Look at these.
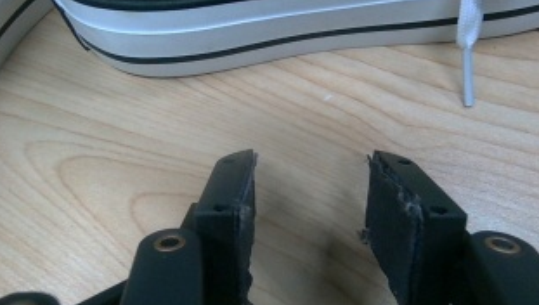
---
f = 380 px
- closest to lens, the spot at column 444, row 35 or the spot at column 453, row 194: The spot at column 453, row 194
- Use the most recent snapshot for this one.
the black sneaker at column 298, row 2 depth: 11.5 centimetres
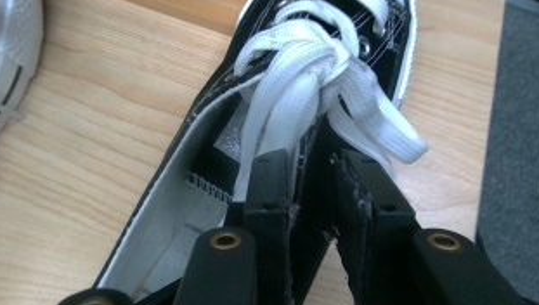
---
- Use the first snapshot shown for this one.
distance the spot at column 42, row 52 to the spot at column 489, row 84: 16.5 centimetres
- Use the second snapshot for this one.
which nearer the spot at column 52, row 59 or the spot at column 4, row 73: The spot at column 4, row 73
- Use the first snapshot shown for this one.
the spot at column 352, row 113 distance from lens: 12.7 centimetres
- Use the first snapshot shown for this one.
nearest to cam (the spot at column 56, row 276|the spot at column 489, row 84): The spot at column 56, row 276
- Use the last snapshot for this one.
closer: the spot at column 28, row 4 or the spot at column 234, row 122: The spot at column 234, row 122
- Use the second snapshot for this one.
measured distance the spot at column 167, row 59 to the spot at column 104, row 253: 10.7 centimetres
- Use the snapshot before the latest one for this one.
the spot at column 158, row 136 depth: 12.6 centimetres
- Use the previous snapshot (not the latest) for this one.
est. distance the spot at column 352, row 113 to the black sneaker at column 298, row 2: 3.9 centimetres
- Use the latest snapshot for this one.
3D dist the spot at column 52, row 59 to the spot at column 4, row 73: 3.1 centimetres
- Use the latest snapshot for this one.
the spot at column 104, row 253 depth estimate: 16.6 centimetres
